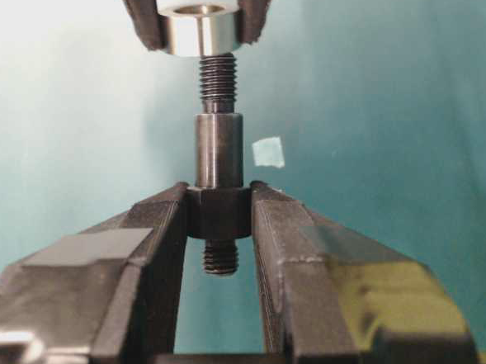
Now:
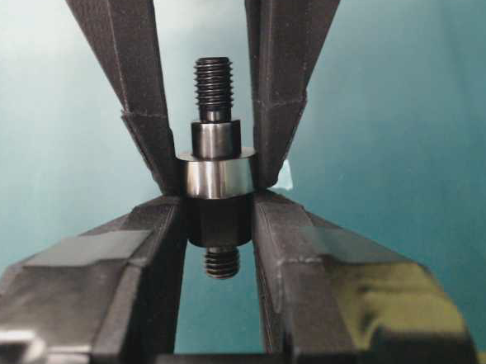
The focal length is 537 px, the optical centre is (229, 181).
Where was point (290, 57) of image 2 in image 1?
moved
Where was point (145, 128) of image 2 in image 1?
moved
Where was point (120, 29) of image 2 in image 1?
moved
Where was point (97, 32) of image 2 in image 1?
moved
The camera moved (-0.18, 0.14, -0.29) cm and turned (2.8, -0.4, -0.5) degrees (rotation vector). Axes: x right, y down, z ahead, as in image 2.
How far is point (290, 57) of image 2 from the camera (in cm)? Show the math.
Match in image 1: it moved, so can't triangulate
Estimated depth ≈ 10.7 cm
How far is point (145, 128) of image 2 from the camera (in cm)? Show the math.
Match in image 1: it moved, so can't triangulate
Estimated depth ≈ 11.2 cm
